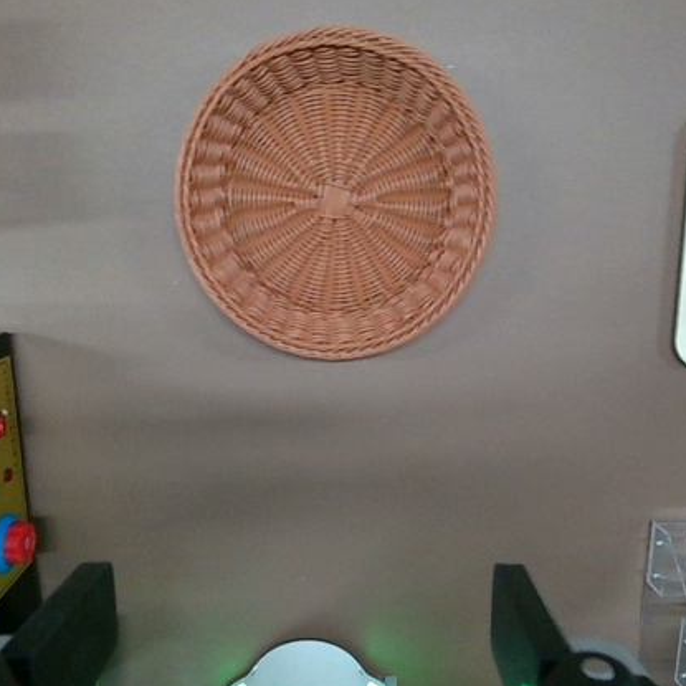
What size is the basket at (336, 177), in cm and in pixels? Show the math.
Real span: about 29.4 cm
Edges: (274, 345), (396, 40)
Span in pixels = sqrt((396 - 274)^2 + (345 - 40)^2) = 328 px
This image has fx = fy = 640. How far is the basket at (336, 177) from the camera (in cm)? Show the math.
Distance from the camera = focal length * real span / span in pixels = 640 * 29.4 / 328 = 57.4 cm
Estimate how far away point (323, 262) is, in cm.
64.1
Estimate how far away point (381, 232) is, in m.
0.64
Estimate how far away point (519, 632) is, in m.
0.12
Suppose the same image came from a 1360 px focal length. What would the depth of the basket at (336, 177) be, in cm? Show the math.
Distance from the camera = focal length * real span / span in pixels = 1360 * 29.4 / 328 = 121.9 cm
